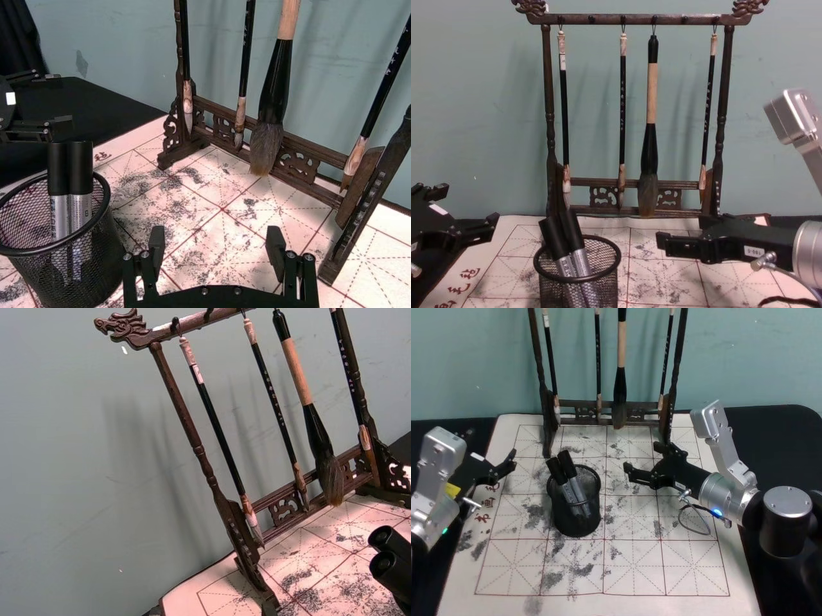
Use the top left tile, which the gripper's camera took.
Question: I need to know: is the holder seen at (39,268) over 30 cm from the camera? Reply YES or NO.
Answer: NO.

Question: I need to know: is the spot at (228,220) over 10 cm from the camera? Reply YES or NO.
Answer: YES.

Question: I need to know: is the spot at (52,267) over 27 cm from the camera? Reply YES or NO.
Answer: NO.

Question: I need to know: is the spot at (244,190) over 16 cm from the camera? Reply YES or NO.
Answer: YES.

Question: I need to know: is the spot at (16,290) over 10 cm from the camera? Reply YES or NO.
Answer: YES.

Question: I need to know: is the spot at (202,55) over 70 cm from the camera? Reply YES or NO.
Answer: NO.

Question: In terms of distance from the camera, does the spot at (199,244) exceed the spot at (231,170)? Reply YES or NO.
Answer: NO.

